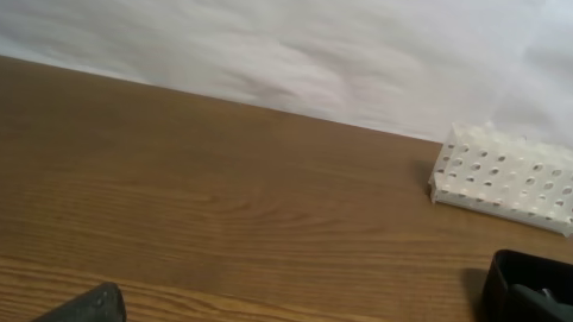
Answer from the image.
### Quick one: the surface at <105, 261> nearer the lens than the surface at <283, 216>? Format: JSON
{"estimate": true}

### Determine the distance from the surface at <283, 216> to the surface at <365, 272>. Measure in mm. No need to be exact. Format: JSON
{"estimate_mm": 102}

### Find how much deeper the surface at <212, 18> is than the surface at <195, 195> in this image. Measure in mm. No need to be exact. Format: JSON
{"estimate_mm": 167}

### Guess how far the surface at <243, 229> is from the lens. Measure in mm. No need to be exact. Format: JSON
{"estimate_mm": 377}

